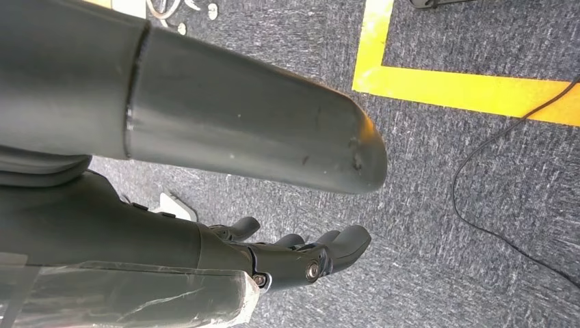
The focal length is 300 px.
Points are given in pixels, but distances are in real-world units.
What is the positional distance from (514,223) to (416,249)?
0.169 m

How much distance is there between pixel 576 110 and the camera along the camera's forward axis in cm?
40.2

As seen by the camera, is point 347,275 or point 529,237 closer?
point 529,237

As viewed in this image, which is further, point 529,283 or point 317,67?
point 317,67

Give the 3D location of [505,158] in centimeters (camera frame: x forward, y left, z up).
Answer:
(46.0, -34.2, 1.4)

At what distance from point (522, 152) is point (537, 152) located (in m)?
0.018

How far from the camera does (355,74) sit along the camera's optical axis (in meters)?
0.614

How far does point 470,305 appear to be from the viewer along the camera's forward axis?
51.8 centimetres

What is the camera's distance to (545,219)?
0.438 meters

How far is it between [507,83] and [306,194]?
1.508 feet

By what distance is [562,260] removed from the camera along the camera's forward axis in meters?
0.431

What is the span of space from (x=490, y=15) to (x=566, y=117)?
0.611 feet

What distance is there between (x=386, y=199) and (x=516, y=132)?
0.804 ft

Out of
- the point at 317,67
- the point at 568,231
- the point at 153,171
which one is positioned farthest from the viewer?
the point at 153,171

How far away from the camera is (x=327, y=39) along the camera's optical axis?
0.646 meters

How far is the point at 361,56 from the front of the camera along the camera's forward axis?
599 millimetres

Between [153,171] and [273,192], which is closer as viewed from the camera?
[273,192]

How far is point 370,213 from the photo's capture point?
24.81 inches

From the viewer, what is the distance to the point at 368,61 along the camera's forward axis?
0.591 metres

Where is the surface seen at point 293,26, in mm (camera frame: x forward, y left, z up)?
(705, -10, 339)

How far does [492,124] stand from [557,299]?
281mm

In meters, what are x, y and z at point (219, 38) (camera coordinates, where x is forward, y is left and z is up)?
(0.888, 0.209, 0.392)

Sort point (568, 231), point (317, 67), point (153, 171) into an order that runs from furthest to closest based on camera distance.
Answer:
point (153, 171) → point (317, 67) → point (568, 231)
